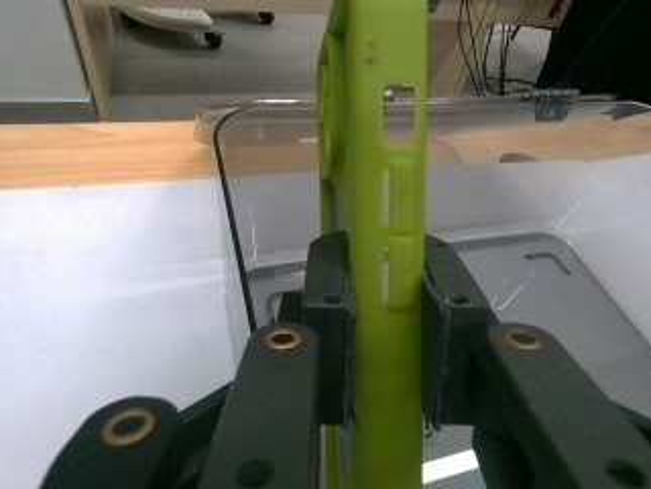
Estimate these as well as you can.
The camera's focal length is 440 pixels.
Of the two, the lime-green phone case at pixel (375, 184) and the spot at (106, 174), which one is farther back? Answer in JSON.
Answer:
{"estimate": "spot at (106, 174)"}
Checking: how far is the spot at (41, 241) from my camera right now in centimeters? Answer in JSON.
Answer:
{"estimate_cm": 23.6}
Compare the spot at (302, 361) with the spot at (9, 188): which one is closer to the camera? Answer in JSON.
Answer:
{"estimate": "spot at (302, 361)"}
